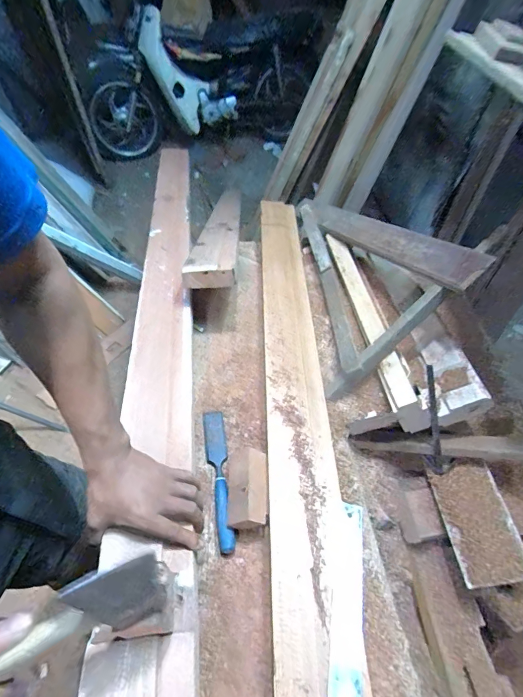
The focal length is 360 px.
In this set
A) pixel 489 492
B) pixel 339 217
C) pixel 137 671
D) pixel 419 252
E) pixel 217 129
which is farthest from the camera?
pixel 217 129

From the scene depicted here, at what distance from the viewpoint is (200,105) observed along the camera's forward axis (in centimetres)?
230.3

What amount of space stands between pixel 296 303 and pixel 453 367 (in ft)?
1.217

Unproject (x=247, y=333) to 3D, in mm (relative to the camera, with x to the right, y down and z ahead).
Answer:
(-32, -35, 841)

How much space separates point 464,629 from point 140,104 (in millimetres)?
2897

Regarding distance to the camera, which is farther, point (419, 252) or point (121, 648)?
point (419, 252)

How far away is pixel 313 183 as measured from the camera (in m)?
2.154

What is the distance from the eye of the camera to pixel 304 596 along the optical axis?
1.498ft

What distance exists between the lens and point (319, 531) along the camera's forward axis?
1.662 ft

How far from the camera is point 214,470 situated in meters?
0.617

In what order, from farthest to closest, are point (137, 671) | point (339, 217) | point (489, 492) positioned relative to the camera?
point (339, 217) → point (489, 492) → point (137, 671)

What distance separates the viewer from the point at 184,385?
0.649 metres

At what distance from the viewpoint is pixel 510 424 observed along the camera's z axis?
0.751 meters

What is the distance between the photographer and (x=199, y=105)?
90.00 inches

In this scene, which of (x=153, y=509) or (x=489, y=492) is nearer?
(x=153, y=509)

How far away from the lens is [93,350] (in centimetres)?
39.5

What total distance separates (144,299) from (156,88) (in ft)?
6.933

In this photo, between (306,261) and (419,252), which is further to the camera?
(306,261)

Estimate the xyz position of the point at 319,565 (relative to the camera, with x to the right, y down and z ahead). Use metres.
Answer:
(0.078, 0.290, 0.478)

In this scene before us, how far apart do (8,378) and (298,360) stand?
130.1 centimetres

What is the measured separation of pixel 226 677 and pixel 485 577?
43.8 centimetres

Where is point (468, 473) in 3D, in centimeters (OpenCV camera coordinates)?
(38.7, 23.3, 66.6)

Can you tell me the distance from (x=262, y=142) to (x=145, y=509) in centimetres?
269.0
